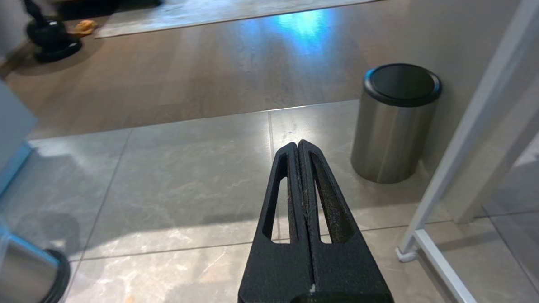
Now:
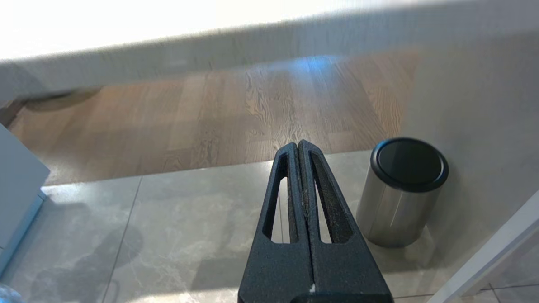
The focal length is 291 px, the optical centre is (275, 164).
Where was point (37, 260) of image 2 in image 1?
[22, 205]
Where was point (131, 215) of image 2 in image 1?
[120, 162]
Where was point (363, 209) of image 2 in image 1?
[356, 144]
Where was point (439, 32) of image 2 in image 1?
out of view
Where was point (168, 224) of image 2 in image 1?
[158, 169]
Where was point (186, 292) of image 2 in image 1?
[175, 228]
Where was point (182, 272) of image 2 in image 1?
[171, 210]
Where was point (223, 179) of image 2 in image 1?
[214, 128]
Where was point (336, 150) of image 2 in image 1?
[329, 100]
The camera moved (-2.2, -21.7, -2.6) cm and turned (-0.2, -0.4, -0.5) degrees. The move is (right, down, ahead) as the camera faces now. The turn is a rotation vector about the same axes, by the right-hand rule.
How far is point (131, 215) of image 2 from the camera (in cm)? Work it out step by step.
Match in image 1: (120, 162)
Lens distortion: small
Corrected for the turn = (120, 162) rotated by (0.2, 0.4, 0.5) degrees = (123, 160)
Shift in y = 160 - 215 = -55 px
Pixels from centre = 160 - 164 = -4 px
Depth = (focal length · move down - pixels from centre · move ahead) / shift = (291 · (-21.7) - (-4) · (-2.6)) / (-55) = (-6314.7 - 10.4) / (-55) = -6325.1 / (-55) = 115.0 cm
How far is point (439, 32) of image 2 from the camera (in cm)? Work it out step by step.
Match in image 1: out of view, so can't triangulate
Depth ≈ 26.8 cm
